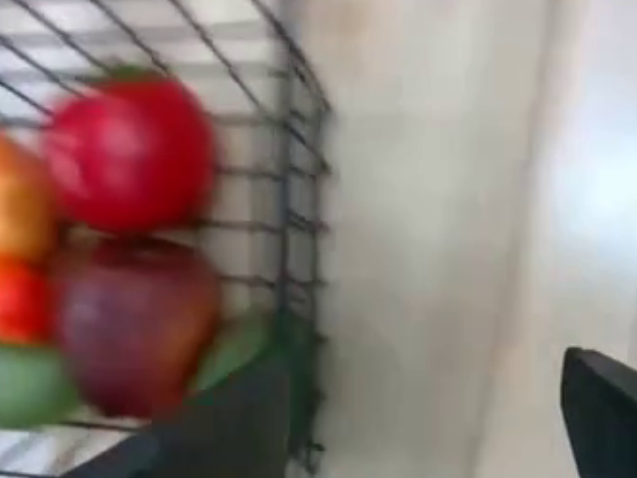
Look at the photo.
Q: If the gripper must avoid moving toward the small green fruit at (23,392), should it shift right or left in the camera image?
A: Right.
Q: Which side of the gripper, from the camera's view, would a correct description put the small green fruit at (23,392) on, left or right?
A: Left.
